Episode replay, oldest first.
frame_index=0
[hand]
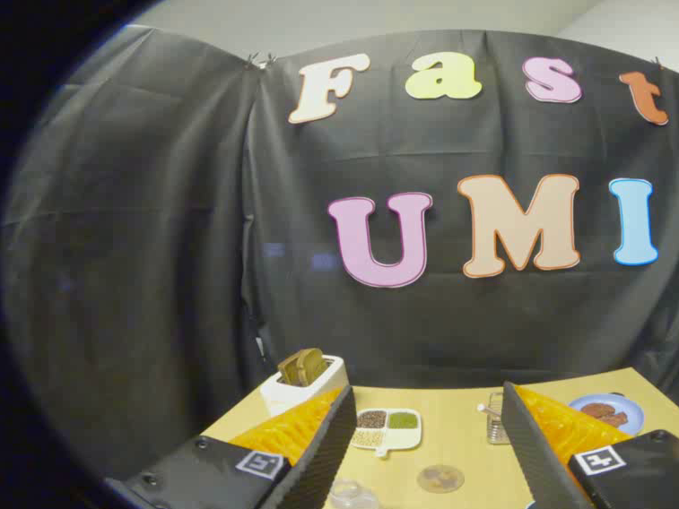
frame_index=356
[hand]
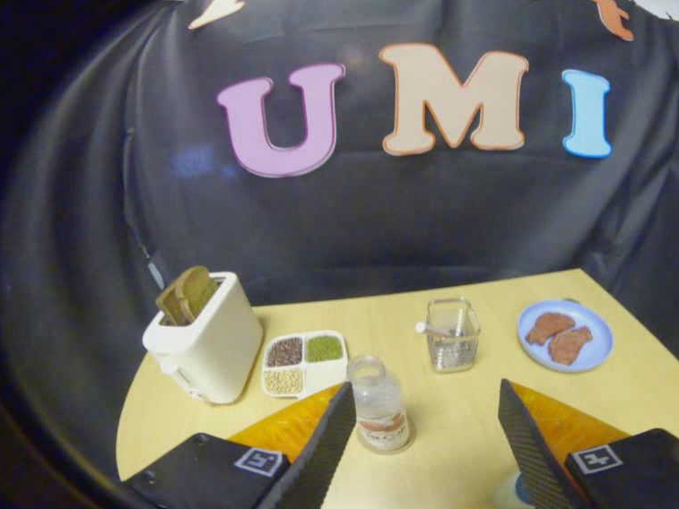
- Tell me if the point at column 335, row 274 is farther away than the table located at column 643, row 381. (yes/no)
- yes
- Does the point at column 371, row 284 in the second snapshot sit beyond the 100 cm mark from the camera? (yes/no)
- no
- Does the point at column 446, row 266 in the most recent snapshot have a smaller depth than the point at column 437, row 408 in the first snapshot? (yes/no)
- no
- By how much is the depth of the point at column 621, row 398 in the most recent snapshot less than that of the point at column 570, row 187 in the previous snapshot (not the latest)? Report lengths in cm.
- 36.3 cm
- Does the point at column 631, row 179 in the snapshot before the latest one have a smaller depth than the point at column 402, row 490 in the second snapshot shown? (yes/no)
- no
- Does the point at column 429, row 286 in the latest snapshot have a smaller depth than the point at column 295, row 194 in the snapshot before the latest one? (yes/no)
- yes
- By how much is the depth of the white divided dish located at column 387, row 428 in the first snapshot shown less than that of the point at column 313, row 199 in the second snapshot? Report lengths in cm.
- 15.7 cm
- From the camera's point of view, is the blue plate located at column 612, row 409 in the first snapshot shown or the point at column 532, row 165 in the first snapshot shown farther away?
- the point at column 532, row 165 in the first snapshot shown
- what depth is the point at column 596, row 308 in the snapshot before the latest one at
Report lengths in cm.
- 58.8 cm
